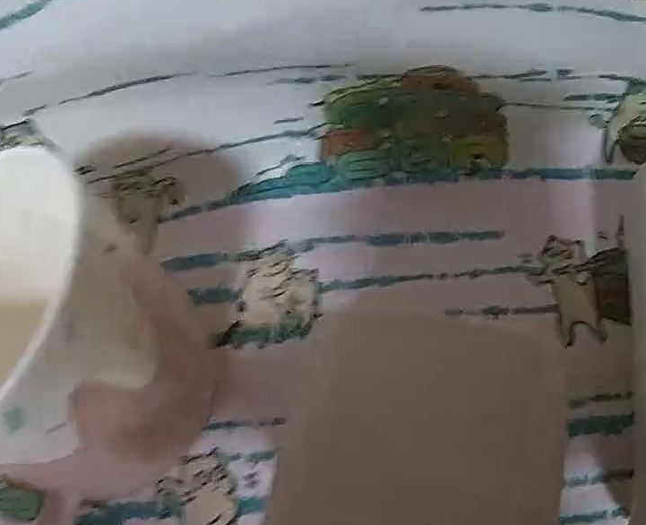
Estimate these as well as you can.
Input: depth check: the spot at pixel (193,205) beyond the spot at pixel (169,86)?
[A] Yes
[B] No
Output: A
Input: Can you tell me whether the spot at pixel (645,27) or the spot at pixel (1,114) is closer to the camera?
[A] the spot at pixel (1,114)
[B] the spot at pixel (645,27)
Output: B
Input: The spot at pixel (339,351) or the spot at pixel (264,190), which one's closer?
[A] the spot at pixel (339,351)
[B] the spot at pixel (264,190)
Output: A
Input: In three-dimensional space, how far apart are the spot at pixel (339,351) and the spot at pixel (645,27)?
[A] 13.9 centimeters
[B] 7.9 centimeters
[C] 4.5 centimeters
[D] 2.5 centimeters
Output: A
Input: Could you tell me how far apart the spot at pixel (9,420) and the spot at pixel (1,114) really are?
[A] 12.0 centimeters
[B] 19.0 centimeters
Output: A
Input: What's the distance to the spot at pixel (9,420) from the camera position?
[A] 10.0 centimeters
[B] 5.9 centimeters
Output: A
